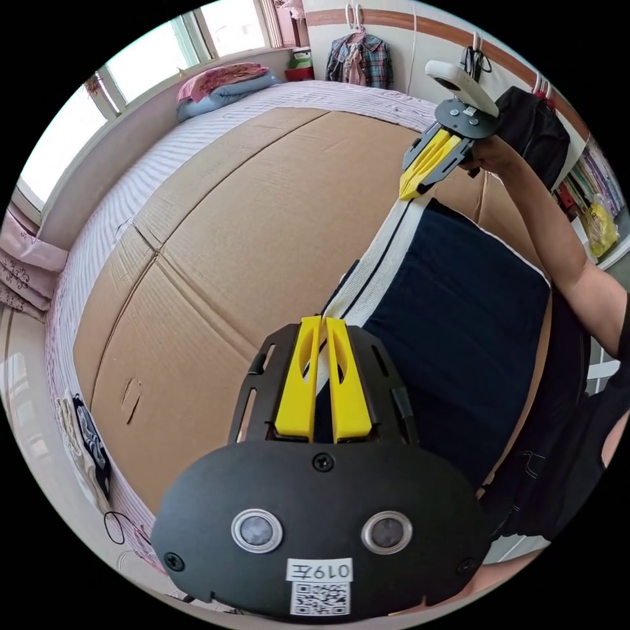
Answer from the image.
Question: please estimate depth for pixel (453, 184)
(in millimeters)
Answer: 306 mm

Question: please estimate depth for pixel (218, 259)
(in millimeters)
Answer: 306 mm

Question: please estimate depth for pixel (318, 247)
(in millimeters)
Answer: 289 mm

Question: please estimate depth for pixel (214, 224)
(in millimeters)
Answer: 330 mm

